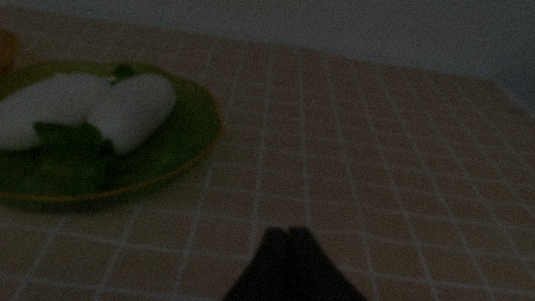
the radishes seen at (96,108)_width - 2.4 in
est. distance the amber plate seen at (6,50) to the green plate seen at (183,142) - 11.0 in
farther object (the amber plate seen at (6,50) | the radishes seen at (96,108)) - The amber plate
